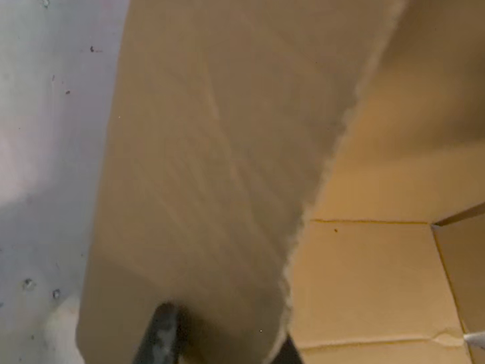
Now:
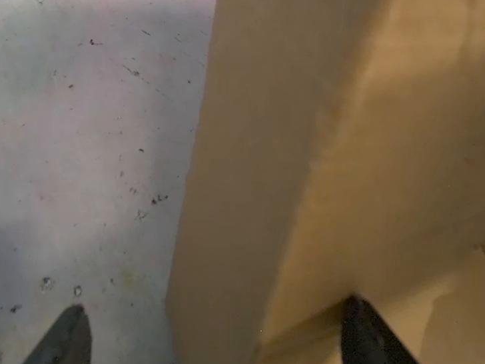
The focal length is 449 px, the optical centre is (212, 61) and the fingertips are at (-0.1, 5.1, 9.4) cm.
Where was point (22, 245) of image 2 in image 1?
[8, 246]
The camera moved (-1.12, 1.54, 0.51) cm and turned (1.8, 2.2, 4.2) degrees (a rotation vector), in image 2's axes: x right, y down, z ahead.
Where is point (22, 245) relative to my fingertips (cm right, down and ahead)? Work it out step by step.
Match in image 1: (8, 246)
Lens distortion: small
Corrected for the turn = (8, 246) rotated by (-1.8, -2.2, -4.2) degrees = (-1, 282)
Shift in y = 282 - 245 = 37 px
Pixels from centre = 282 - 61 = 221 px
Depth = (focal length * move down - pixels from centre * move ahead) / shift = (449 * 1.54 - 221 * 0.51) / 37 = (691.46 - 112.71) / 37 = 578.75 / 37 = 15.6 cm
Right of the camera ~ -6.5 cm
Down from the camera ~ 5.9 cm
Offset = (right, down, depth) - fingertips = (-6.5, 5.9, 15.6) - (-0.1, 5.1, 9.4) = (-6.4, 0.8, 6.2) cm
Between the fingers? no
